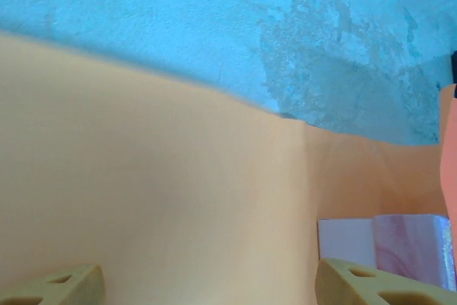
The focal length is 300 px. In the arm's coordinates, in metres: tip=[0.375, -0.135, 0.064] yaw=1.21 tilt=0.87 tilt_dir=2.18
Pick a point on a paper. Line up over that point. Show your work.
Paper: at (154, 189)
Going straight down, the gripper lands at: (146, 261)
Offset right in the picture: about 0.002 m
Offset up in the picture: about 0.032 m
Picture right, in the arm's axes = (cos(yaw), sin(yaw)) = (cos(1.21), sin(1.21)) = (0.353, 0.936)
Picture up, in the arm's axes = (-sin(yaw), cos(yaw)) = (-0.936, 0.353)
Move = offset right * picture right + offset up * picture up = 0.002 * (0.353, 0.936) + 0.032 * (-0.936, 0.353) = (-0.029, 0.013) m
New position = tip + move = (0.375, -0.135) + (-0.029, 0.013) = (0.346, -0.122) m
Distance to move = sqrt((-0.029)^2 + 0.013^2) = 0.032 m
Already lined up (within 0.02 m)? 0.032 >= 0.02, so no
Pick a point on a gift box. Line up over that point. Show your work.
Gift box: at (402, 239)
Going straight down, the gripper lands at: (146, 261)
Offset right in the picture: about 0.117 m
Offset up in the picture: about 0.009 m
Picture right, in the arm's axes = (cos(yaw), sin(yaw)) = (cos(1.21), sin(1.21)) = (0.353, 0.936)
Picture up, in the arm's axes = (-sin(yaw), cos(yaw)) = (-0.936, 0.353)
Move = offset right * picture right + offset up * picture up = 0.117 * (0.353, 0.936) + 0.009 * (-0.936, 0.353) = (0.033, 0.113) m
New position = tip + move = (0.375, -0.135) + (0.033, 0.113) = (0.408, -0.022) m
Distance to move = sqrt(0.033^2 + 0.113^2) = 0.118 m
Already lined up (within 0.02 m)? 0.118 >= 0.02, so no
